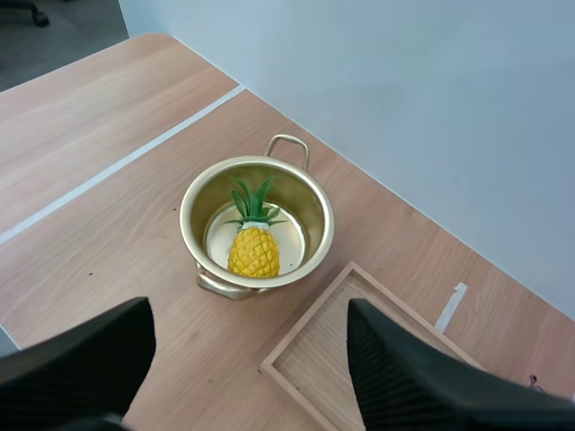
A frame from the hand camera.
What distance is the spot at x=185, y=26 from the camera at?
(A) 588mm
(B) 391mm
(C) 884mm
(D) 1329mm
A
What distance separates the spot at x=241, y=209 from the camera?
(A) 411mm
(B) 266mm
A
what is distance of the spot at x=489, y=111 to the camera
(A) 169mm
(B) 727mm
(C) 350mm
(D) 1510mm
C
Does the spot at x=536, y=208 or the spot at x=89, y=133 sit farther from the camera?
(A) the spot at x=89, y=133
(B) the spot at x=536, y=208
A
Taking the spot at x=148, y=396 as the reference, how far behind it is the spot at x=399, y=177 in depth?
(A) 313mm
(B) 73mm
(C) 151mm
C
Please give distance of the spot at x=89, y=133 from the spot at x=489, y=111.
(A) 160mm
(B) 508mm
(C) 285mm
B
